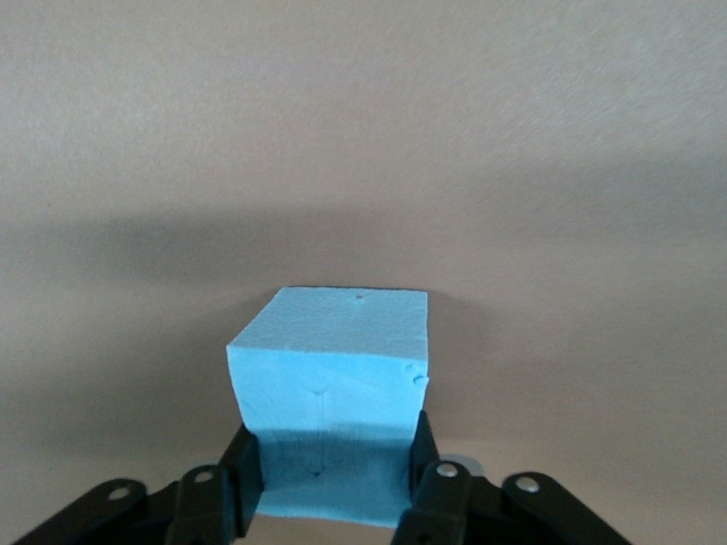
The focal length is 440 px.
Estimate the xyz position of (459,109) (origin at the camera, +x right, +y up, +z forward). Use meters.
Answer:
(0.034, 0.060, 0.160)

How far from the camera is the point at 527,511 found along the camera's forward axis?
0.097m

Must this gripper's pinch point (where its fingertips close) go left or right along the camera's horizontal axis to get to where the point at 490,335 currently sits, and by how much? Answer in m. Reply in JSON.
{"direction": "right", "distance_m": 0.061}

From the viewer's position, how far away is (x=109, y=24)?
16.4 cm

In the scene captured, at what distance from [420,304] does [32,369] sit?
0.607 ft

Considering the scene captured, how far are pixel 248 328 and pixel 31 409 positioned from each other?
0.492 ft

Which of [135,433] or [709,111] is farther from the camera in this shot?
[135,433]

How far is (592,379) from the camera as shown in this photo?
180 millimetres

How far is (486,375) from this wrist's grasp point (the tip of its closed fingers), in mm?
67

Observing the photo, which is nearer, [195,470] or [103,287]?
[195,470]

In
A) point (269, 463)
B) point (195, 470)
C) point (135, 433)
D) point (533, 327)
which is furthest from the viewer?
point (135, 433)

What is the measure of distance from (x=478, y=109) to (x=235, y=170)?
9.5 cm

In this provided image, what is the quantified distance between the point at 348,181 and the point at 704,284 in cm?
14.2

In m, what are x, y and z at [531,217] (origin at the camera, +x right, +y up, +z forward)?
(0.062, 0.022, 0.166)

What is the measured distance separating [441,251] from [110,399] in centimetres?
16.7

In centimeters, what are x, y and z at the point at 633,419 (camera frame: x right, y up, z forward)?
(11.2, -6.1, 18.3)

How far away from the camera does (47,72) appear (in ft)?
0.559

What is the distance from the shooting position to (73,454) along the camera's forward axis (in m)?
0.214

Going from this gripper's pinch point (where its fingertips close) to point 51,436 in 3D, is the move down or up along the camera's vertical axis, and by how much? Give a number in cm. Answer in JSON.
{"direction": "down", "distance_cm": 2.0}

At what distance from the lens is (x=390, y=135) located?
0.164 meters

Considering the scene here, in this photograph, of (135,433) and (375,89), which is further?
(135,433)

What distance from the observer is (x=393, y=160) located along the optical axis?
166 millimetres

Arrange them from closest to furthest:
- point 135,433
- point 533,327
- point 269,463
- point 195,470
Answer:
point 195,470, point 269,463, point 533,327, point 135,433

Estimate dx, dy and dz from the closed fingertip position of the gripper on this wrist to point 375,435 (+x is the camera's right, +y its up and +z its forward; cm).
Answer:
(1.4, 1.1, -3.1)

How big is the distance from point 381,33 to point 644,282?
0.447ft

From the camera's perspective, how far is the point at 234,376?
131 mm

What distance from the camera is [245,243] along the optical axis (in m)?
0.180
